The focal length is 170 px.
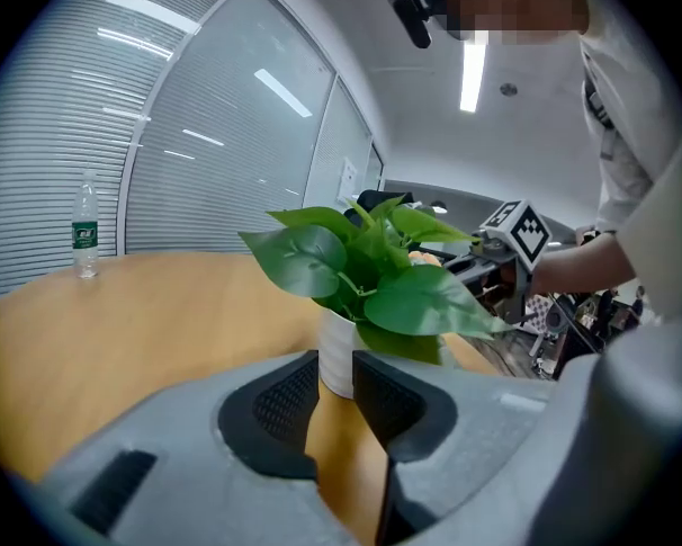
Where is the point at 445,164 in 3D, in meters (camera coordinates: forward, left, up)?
(2.573, -1.953, 2.005)

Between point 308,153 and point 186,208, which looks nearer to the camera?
point 186,208

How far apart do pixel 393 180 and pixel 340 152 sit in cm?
194.9

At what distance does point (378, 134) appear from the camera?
225.4 cm

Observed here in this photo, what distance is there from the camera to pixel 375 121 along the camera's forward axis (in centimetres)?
202.2

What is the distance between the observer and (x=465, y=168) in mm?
2423

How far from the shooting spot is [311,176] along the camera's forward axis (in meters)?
1.281

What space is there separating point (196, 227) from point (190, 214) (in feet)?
0.233

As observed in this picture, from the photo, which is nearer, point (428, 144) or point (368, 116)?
point (368, 116)

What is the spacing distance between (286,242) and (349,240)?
0.059 m

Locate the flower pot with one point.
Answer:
(334, 337)

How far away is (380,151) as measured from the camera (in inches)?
99.55

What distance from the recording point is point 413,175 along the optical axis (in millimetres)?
2867

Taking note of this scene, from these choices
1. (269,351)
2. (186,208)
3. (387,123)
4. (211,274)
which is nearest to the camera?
(269,351)

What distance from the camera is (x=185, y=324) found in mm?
195

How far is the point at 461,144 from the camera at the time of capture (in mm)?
2283

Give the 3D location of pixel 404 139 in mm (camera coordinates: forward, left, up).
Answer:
(2736, -1275, 2647)

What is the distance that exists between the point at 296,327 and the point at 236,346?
4.19 inches
